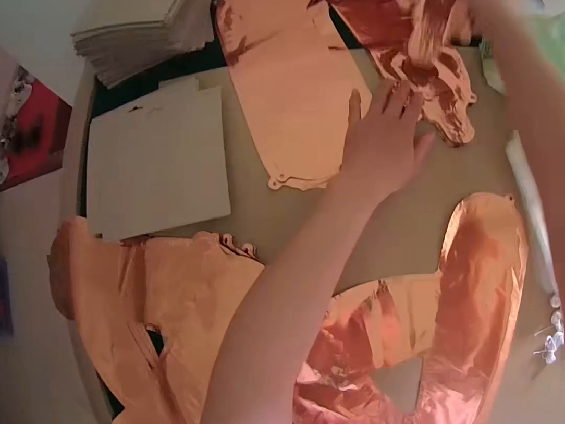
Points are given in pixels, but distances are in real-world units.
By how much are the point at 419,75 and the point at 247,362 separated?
0.384 meters

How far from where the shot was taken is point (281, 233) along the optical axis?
13.68 inches

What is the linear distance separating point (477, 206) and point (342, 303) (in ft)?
0.633

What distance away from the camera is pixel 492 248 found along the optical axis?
314mm

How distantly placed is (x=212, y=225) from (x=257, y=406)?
195mm

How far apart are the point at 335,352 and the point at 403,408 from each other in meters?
0.111

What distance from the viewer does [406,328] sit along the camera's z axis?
1.038ft

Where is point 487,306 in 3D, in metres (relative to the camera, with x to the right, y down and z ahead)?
(0.230, 0.117, 0.307)

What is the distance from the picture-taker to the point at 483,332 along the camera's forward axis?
302 mm

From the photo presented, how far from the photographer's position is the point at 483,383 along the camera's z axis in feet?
0.957

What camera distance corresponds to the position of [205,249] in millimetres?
355

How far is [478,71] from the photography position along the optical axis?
13.84 inches

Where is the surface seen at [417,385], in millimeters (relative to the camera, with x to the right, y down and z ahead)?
(139, 202, 304)

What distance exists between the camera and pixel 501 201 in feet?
1.052

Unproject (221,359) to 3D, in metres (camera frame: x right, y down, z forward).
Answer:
(-0.063, 0.131, 0.268)

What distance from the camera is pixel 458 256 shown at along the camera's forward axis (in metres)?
0.320
